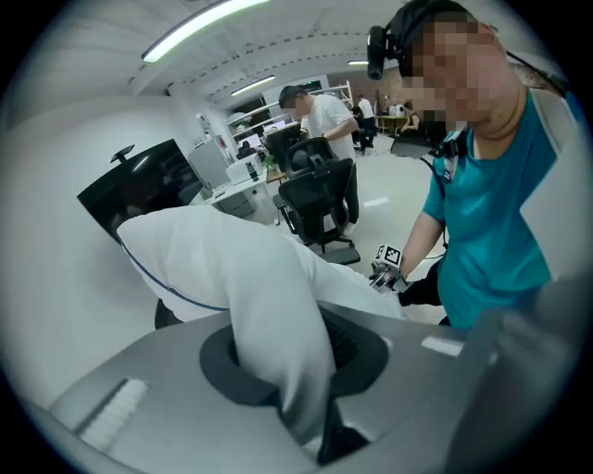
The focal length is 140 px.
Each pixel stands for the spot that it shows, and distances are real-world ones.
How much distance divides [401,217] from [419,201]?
1.819 feet

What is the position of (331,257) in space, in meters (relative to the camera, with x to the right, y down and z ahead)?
(0.177, 0.112, 0.669)

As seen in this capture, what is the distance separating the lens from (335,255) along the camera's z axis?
673mm

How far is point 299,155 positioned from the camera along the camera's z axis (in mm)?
774

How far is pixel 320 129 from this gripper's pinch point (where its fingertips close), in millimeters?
1205

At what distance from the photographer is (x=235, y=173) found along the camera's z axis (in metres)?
1.752

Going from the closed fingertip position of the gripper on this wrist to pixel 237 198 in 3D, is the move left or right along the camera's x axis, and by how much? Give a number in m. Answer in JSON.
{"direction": "left", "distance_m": 1.009}

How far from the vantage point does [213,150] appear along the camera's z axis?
1.739 m

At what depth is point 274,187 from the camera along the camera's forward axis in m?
3.150

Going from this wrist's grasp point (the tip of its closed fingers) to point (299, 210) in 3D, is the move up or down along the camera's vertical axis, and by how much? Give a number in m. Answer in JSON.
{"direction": "up", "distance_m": 0.235}

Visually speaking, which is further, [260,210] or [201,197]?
[260,210]

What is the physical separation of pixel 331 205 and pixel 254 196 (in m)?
2.433

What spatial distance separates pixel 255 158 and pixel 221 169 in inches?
25.45

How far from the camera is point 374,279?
0.417 meters

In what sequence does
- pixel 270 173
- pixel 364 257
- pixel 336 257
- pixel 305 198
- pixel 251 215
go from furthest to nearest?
1. pixel 251 215
2. pixel 270 173
3. pixel 364 257
4. pixel 305 198
5. pixel 336 257

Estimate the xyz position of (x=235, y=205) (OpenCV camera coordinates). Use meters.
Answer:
(-1.065, -0.539, 2.387)

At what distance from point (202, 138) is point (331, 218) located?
104.28 inches

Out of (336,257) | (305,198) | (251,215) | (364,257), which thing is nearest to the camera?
(336,257)

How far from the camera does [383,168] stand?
249.3 centimetres

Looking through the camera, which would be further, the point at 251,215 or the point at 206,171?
the point at 251,215

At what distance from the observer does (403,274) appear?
0.389 meters

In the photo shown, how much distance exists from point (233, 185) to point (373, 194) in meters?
2.134

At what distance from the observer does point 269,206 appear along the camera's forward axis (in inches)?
103.89

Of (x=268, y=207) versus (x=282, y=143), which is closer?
(x=282, y=143)

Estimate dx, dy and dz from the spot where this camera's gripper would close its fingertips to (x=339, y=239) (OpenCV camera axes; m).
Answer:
(0.464, -0.007, 1.336)

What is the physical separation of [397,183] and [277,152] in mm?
2083

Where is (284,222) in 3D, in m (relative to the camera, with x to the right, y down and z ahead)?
(-0.159, -0.193, 2.183)
